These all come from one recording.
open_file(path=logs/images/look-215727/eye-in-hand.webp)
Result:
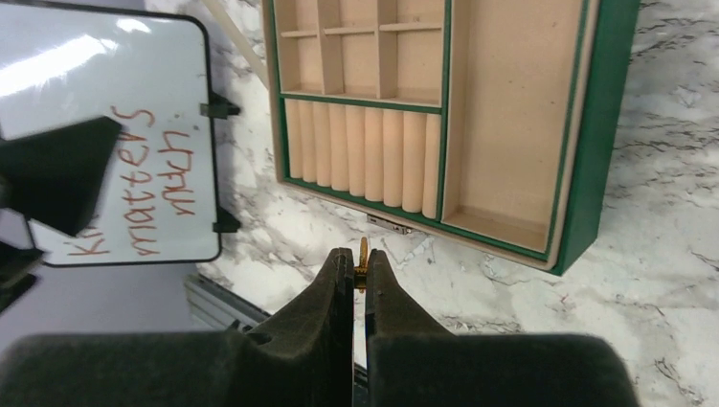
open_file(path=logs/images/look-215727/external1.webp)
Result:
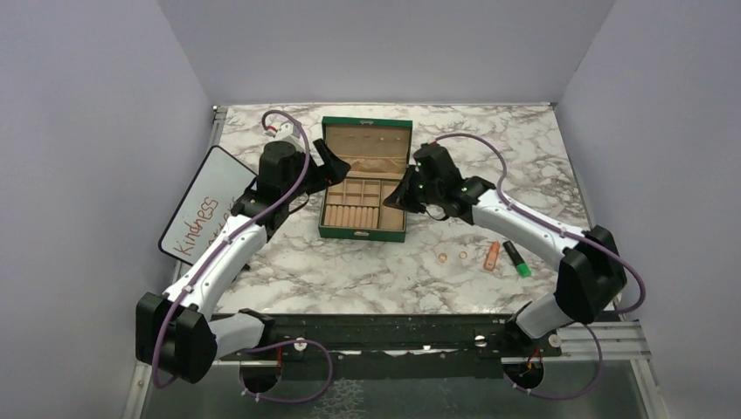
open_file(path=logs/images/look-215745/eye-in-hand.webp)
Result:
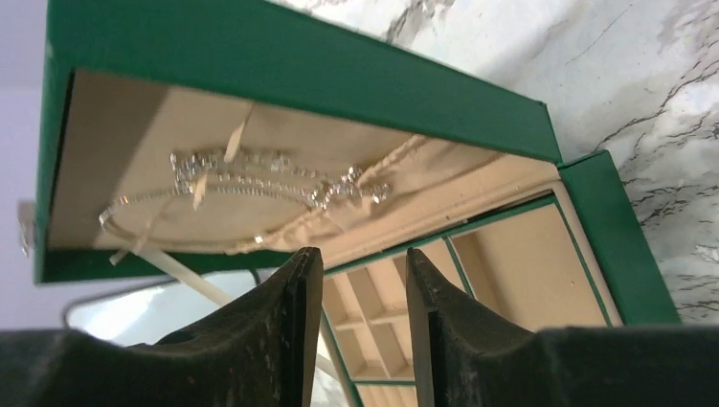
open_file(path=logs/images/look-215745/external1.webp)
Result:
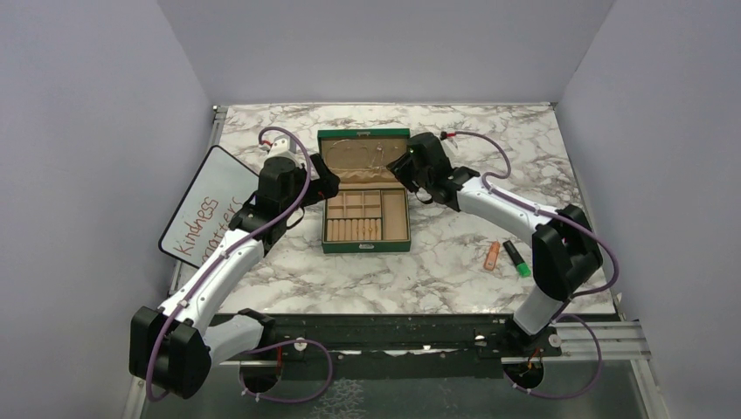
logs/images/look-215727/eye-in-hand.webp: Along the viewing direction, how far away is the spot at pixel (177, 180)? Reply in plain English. The spot at pixel (177, 180) lies at roughly 496 mm from the camera.
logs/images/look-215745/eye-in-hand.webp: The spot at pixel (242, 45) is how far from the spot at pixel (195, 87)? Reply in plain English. The estimated distance from the spot at pixel (242, 45) to the spot at pixel (195, 87) is 17 mm.
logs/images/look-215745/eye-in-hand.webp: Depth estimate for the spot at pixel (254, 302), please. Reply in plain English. The camera sees the spot at pixel (254, 302) at a depth of 96 mm.
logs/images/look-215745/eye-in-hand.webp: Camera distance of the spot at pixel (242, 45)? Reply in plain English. The distance from the camera to the spot at pixel (242, 45) is 100 mm.
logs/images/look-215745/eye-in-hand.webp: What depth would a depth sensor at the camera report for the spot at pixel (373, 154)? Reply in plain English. In camera coordinates, the spot at pixel (373, 154) has a depth of 174 mm.
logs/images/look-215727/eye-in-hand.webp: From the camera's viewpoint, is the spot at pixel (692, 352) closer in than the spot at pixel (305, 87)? Yes
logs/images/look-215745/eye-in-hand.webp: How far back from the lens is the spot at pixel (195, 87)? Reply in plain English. The distance from the camera to the spot at pixel (195, 87) comes out to 91 mm.
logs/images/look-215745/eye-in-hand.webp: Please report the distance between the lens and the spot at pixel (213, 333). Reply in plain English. The spot at pixel (213, 333) appears at a camera distance of 75 mm.
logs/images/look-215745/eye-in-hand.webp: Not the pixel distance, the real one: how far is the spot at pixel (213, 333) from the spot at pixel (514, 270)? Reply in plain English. The distance of the spot at pixel (213, 333) from the spot at pixel (514, 270) is about 171 mm.
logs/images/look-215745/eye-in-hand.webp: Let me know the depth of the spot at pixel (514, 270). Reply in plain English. The camera is separated from the spot at pixel (514, 270) by 209 mm.
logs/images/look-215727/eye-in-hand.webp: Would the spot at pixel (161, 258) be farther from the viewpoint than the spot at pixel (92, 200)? Yes
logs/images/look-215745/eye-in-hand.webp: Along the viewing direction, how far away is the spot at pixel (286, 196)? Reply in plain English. Measured from the camera, the spot at pixel (286, 196) is 205 mm away.
